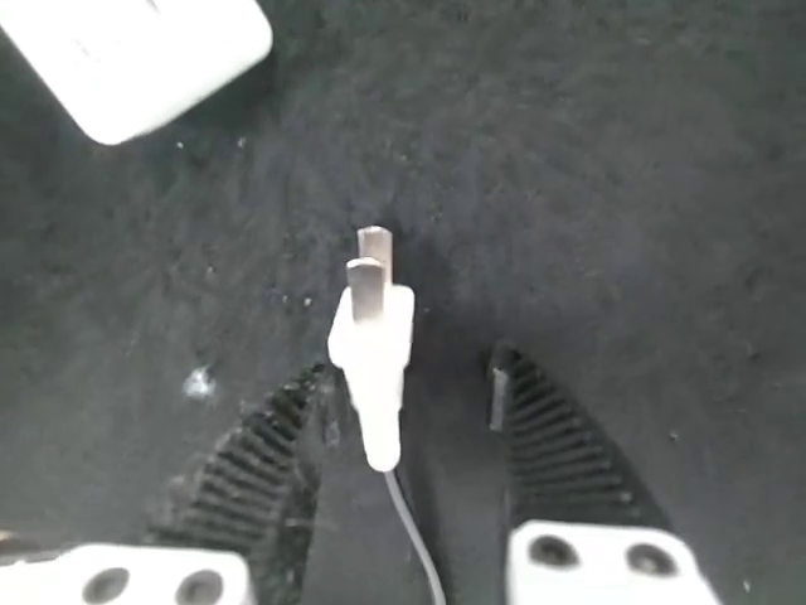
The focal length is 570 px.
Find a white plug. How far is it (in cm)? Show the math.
Position in the image: (370, 333)
Edge pixels: (327, 344), (409, 352)
Size in the image = sqrt((409 - 327)**2 + (352 - 344)**2) = 82 px
Actual size ~ 1.6 cm
Distance from the camera = focal length * actual size / size in the image = 570 * 1.6 / 82 = 11.1 cm
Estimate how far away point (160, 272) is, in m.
0.118
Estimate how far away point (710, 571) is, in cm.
15.2
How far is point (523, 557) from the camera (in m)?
0.075
